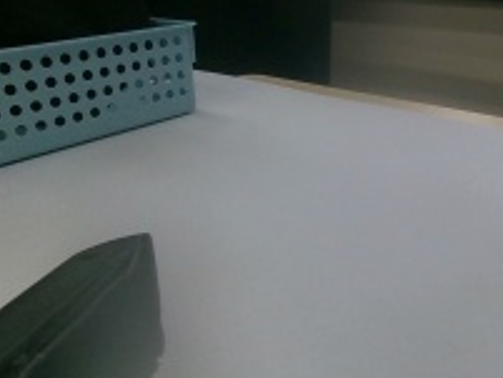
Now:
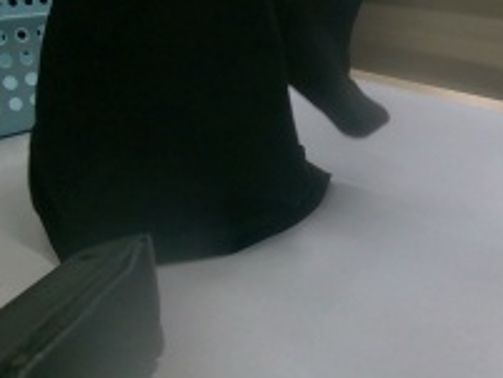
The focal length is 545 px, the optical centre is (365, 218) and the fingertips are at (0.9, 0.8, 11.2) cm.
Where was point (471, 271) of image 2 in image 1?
[458, 280]
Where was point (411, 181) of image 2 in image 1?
[396, 194]
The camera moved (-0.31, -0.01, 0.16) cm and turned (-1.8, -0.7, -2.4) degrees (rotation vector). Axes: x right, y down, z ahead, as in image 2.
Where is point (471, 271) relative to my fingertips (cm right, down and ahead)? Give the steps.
In image 1: (458, 280)
Lens distortion: small
Without the rotation = (458, 280) rotated by (1.8, 0.7, 2.4) degrees = (462, 267)
Shift in x = 462 - 471 = -9 px, too small to triangulate
Depth by eye ≈ 26.5 cm
Right of the camera = (x - centre x) · depth / focal length = (471 - 365) · 26.5 / 545 = 5.2 cm
Down from the camera = (y - centre y) · depth / focal length = (271 - 218) · 26.5 / 545 = 2.6 cm
Offset = (right, down, depth) - fingertips = (5.2, 2.6, 26.5) - (0.9, 0.8, 11.2) = (4.3, 1.8, 15.3) cm
If I closed now, would that point be between the fingertips? no
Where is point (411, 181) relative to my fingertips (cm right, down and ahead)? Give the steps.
In image 1: (396, 194)
Lens distortion: small
Without the rotation = (396, 194) rotated by (1.8, 0.7, 2.4) degrees = (404, 178)
Shift in x = 404 - 411 = -7 px, too small to triangulate
Depth by eye ≈ 35.4 cm
Right of the camera = (x - centre x) · depth / focal length = (411 - 365) · 35.4 / 545 = 3.0 cm
Down from the camera = (y - centre y) · depth / focal length = (181 - 218) · 35.4 / 545 = -2.4 cm
Offset = (right, down, depth) - fingertips = (3.0, -2.4, 35.4) - (0.9, 0.8, 11.2) = (2.1, -3.2, 24.2) cm
If I closed now, would that point be between the fingertips? no
